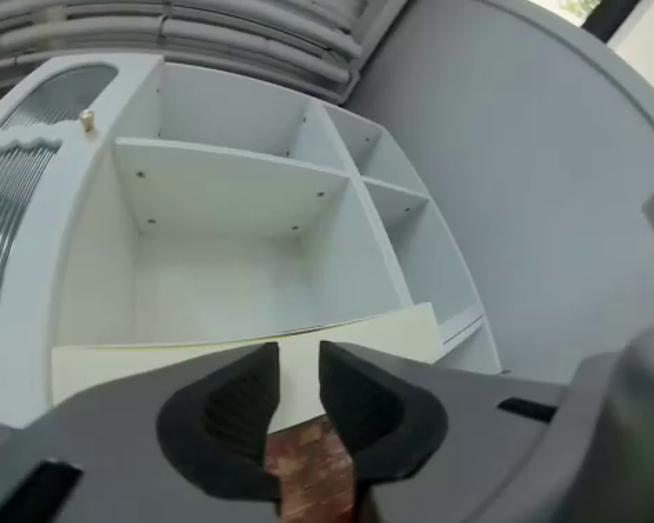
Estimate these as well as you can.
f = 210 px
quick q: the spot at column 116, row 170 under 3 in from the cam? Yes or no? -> no
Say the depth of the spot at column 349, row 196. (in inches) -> about 14.8 in
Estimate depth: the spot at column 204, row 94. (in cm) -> about 35.5 cm
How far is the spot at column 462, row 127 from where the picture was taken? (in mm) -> about 704 mm
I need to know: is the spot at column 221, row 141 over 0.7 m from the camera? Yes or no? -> no
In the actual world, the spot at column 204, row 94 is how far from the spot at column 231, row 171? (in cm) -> about 31.4 cm
